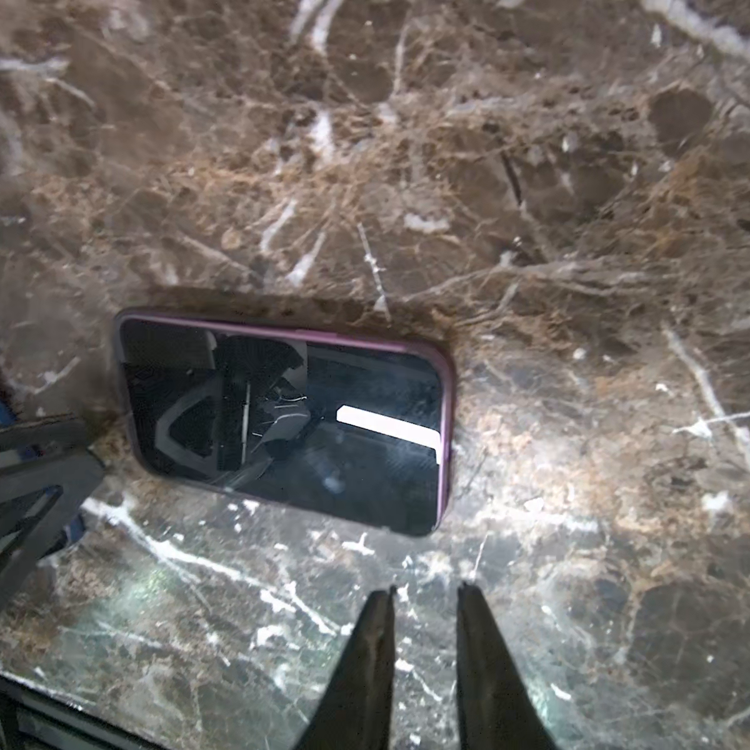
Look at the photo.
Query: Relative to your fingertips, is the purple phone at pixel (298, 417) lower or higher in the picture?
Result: higher
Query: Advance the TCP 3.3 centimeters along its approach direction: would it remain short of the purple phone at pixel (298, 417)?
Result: yes
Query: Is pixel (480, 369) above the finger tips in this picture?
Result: yes
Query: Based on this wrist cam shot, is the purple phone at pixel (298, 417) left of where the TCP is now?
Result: yes
